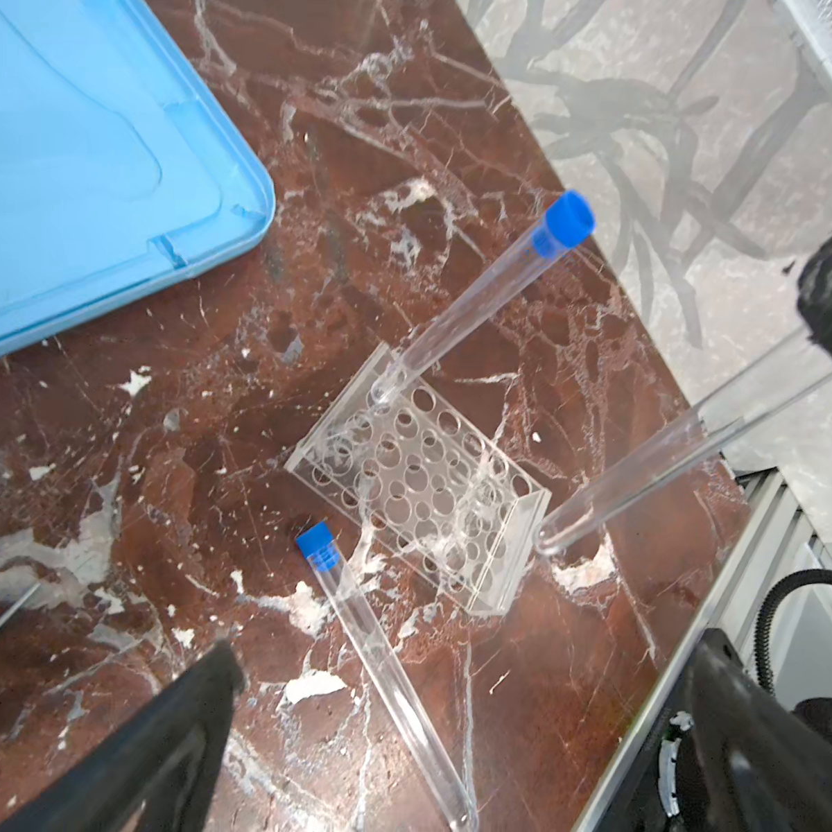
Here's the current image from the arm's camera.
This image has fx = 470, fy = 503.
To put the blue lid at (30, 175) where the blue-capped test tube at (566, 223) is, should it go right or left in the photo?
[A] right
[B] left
A
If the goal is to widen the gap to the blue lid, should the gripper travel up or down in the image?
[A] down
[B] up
A
